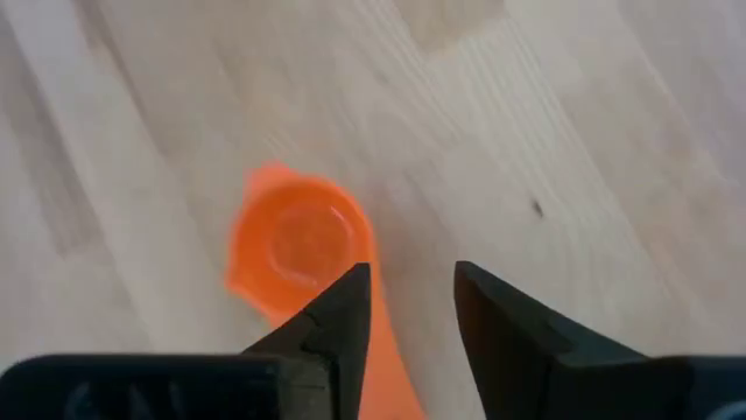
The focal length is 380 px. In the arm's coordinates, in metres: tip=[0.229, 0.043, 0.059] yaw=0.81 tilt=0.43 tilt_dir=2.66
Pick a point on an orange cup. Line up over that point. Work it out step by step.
Orange cup: pixel (304, 238)
Where the gripper would land: (414, 260)
Offset right in the image: about -0.051 m
Offset up in the image: about 0.010 m
Image right, in the arm's axes = (cos(yaw), sin(yaw)) = (cos(0.81), sin(0.81)) = (0.689, 0.724)
Image up, in the arm's axes = (-sin(yaw), cos(yaw)) = (-0.724, 0.689)
Move = offset right * image right + offset up * image up = -0.051 * (0.689, 0.724) + 0.010 * (-0.724, 0.689) = (-0.042, -0.030) m
Goal = tip + move = (0.229, 0.043) + (-0.042, -0.030) = (0.187, 0.013) m
Length of the move = sqrt((-0.042)^2 + (-0.030)^2) = 0.052 m
Lined up to begin with (within 0.02 m)? 0.052 >= 0.02, so no
